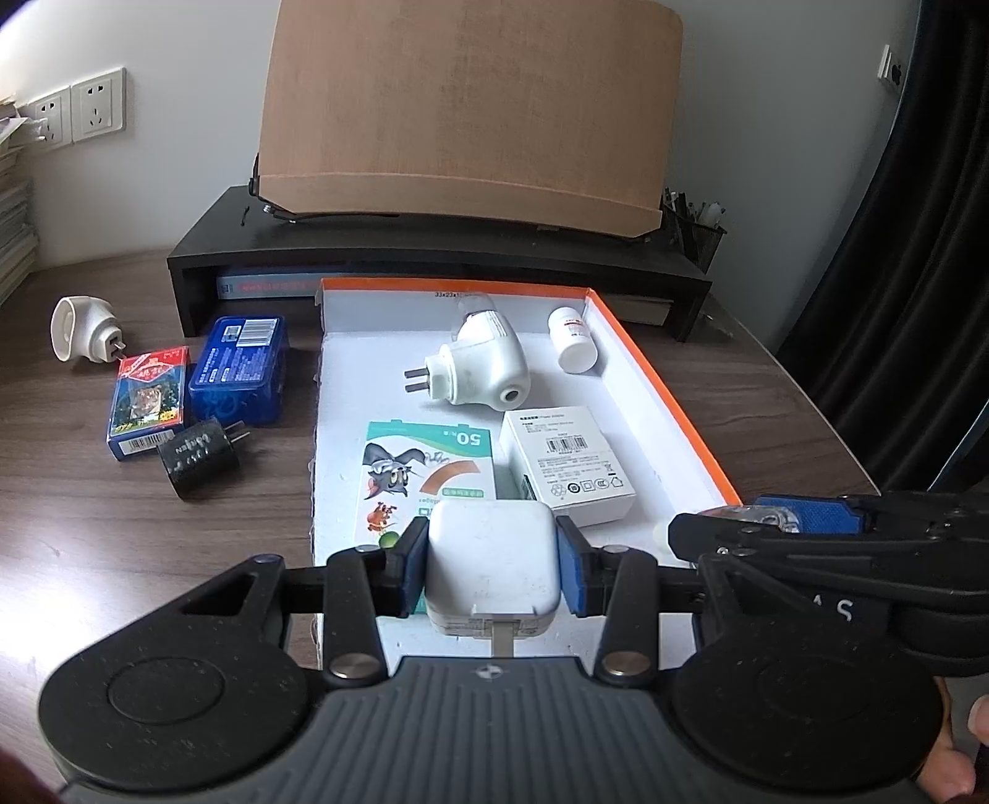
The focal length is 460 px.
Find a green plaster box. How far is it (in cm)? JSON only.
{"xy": [426, 470], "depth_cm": 23.3}
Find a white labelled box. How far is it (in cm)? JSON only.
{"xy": [565, 461], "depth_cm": 26.2}
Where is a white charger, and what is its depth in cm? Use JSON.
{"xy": [494, 560], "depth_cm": 12.8}
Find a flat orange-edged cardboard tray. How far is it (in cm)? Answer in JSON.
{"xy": [674, 408], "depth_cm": 28.7}
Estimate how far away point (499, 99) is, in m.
0.334
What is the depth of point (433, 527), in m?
0.135
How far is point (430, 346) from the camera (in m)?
0.362
